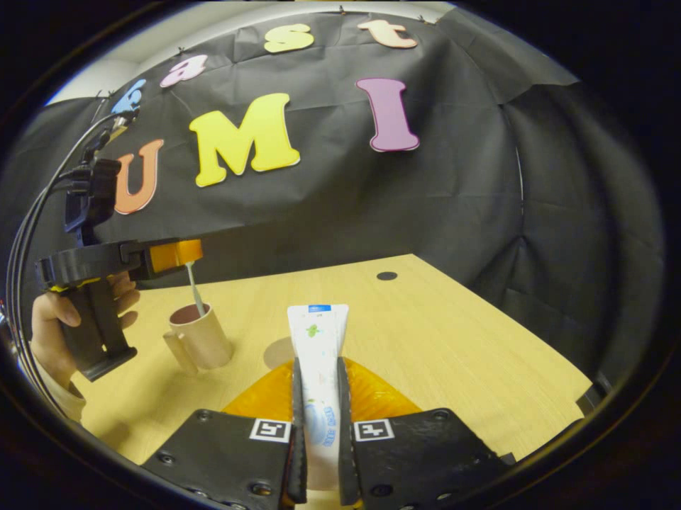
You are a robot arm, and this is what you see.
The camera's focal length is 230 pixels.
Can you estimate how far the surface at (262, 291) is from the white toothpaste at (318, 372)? 43.4 cm
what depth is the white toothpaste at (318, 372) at 12.2 cm
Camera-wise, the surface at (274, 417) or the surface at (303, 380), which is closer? the surface at (274, 417)
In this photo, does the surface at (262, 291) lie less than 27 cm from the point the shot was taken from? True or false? false
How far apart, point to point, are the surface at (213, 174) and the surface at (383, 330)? 66.7 cm
